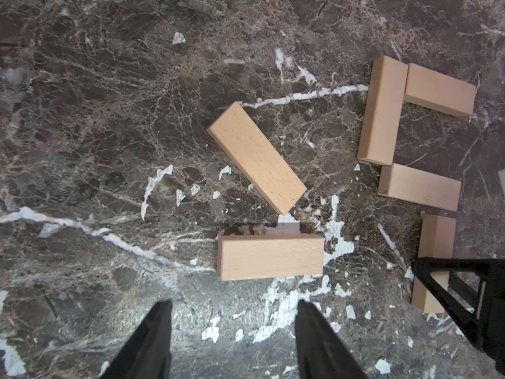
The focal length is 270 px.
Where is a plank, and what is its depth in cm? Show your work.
Position in the image: (236, 133)
Opposite edges: (221, 115), (295, 203)
Size in pixels = √((295 − 221)² + (203 − 115)²) = 115 px
Physical size ≈ 8.9 cm
Distance from the camera = focal length × physical size / size in pixels = 270 × 8.9 / 115 = 20.9 cm
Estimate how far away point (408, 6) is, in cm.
26.8
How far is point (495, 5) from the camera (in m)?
0.305
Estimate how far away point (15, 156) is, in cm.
17.6
